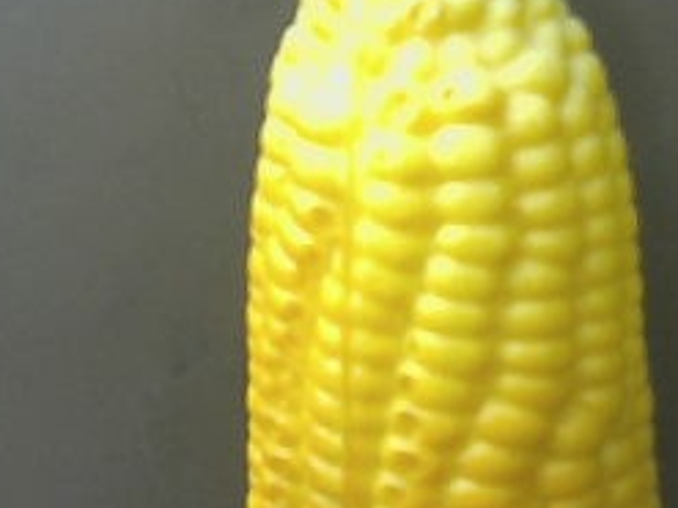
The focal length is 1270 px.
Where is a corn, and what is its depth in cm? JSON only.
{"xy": [454, 492], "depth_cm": 12.9}
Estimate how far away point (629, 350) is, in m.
0.136
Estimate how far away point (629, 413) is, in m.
0.136
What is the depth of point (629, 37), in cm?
15.8
